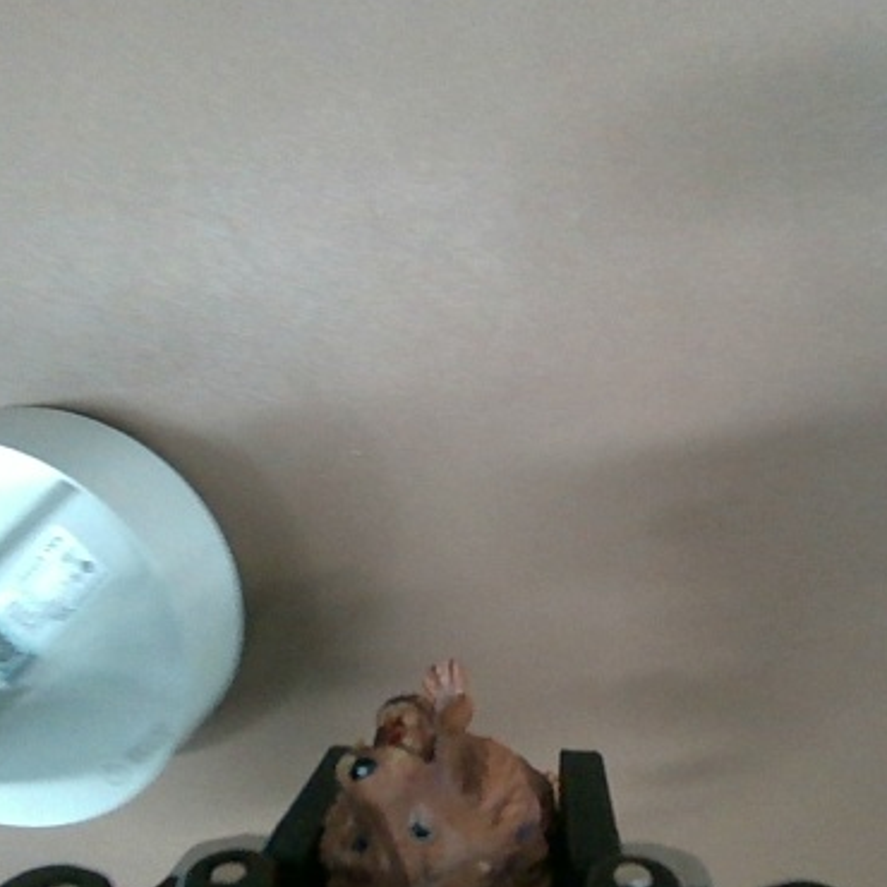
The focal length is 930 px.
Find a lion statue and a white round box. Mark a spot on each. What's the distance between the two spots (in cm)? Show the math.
Lion statue: at (442, 845), depth ≈ 11.9 cm
White round box: at (20, 619), depth ≈ 26.2 cm
Gap in the image plane ≈ 13.2 cm
Depth gap = 26.2 - 11.9 = 14.3 cm
Distance = √(gap in the image plane² + depth gap²) = √(13.2² + 14.3²) = 19.5 cm
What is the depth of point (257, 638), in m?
0.285
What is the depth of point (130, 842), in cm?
31.3
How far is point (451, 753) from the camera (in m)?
0.129
